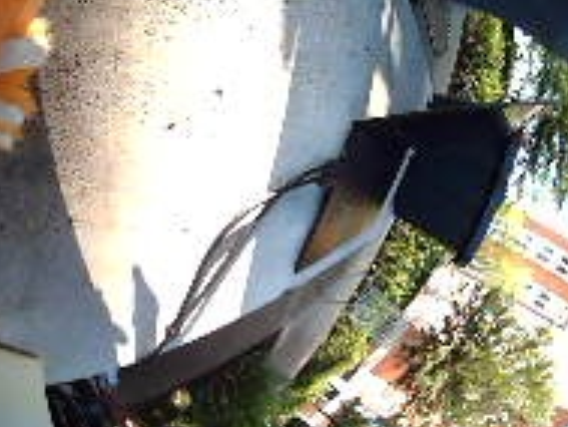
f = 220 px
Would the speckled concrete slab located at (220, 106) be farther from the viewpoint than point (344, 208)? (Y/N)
N
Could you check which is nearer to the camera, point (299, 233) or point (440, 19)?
Point (299, 233)
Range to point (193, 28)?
0.095m
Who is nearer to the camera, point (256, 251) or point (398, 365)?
Point (256, 251)
